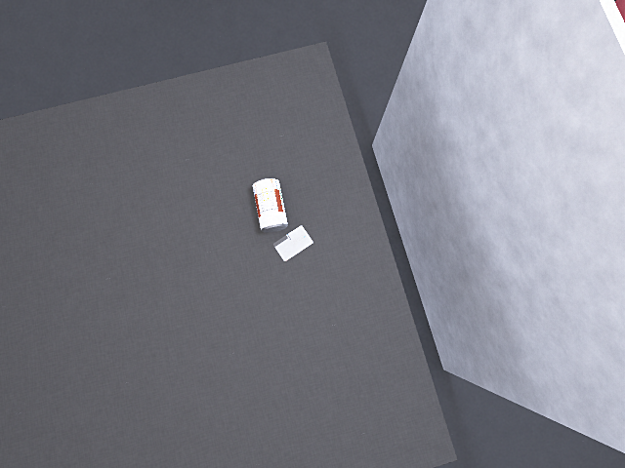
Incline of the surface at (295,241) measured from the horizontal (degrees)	0
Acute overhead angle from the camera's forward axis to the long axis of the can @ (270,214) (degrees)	14
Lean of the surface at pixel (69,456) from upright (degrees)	90
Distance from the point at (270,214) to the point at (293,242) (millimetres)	101
